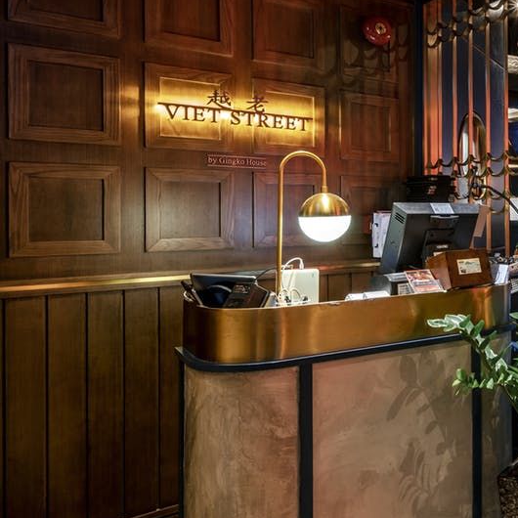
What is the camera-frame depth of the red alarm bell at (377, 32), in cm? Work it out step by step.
Edge pixels: (377, 17), (377, 47)
True size across the line of sight ≈ 19.1 cm
Size in the image = 47 − 17 = 30 px
Focal length ≈ 580 px
Depth = focal length × true size / size in the image = 580 × 19.1 / 30 = 369.3 cm
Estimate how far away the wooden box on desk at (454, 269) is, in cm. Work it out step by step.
Edge pixels: (426, 267), (489, 262)
True size across the line of sight ≈ 25.3 cm
Size in the image = √((489 − 426)² + (267 − 262)²) = 63 px
Depth = focal length × true size / size in the image = 580 × 25.3 / 63 = 232.9 cm
